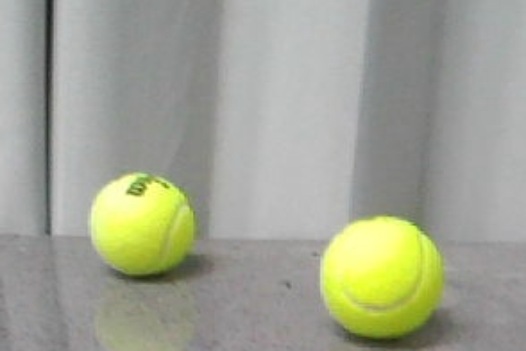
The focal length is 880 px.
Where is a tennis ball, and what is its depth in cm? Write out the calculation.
Location: (381, 267)
Edge pixels: (322, 277), (442, 277)
Size in the image = 442 - 322 = 120 px
Actual size ~ 6.2 cm
Distance = focal length * actual size / size in the image = 880 * 6.2 / 120 = 45.5 cm
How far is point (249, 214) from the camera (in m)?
0.68
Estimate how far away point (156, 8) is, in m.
0.62
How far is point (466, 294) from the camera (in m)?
0.56
